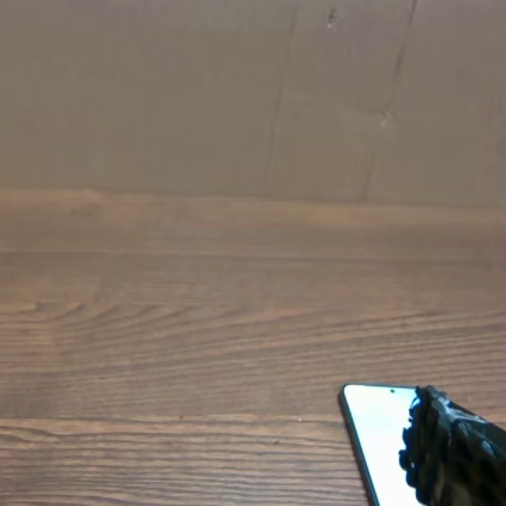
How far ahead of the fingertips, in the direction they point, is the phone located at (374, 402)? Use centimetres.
around 16.8 cm
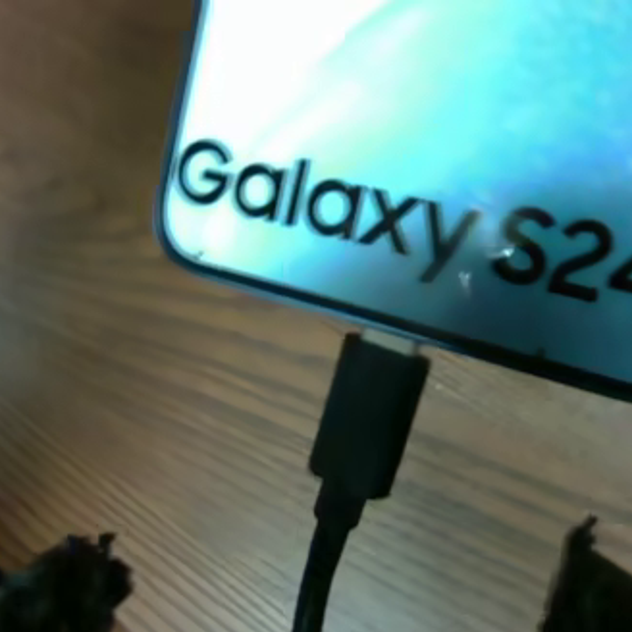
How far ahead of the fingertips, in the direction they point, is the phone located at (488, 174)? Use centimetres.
around 0.8 cm
